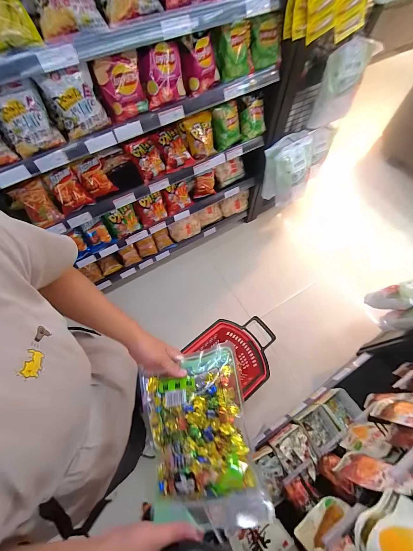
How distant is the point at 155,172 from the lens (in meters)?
1.176

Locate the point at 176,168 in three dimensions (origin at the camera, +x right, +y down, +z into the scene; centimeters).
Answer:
(-14.7, -52.0, 120.5)

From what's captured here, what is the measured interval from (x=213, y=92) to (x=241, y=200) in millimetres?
845

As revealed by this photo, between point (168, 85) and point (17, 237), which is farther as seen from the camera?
point (168, 85)

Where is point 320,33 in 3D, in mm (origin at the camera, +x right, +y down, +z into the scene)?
(463, -985, 1007)

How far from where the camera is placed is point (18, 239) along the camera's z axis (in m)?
0.282

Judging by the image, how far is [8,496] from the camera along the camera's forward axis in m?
0.249

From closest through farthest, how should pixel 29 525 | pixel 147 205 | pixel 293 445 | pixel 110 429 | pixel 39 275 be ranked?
pixel 39 275, pixel 29 525, pixel 110 429, pixel 293 445, pixel 147 205

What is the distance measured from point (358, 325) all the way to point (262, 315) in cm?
63.5

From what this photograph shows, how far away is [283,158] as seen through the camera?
1375 millimetres

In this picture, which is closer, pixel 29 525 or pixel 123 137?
pixel 29 525

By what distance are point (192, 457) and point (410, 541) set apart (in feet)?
1.085

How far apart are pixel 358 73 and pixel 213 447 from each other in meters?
1.685

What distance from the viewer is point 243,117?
1.268m

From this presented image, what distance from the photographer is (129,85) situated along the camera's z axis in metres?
0.849

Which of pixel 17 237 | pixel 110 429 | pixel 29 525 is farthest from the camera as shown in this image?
pixel 110 429

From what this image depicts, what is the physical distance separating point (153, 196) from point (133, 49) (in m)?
0.610

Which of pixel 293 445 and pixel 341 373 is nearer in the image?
pixel 293 445

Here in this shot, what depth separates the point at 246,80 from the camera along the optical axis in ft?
3.621

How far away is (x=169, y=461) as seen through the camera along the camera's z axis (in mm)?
411

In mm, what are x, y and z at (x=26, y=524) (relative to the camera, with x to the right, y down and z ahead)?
(-272, 376, 375)

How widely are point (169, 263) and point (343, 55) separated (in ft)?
4.830

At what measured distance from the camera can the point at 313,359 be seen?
1612 mm
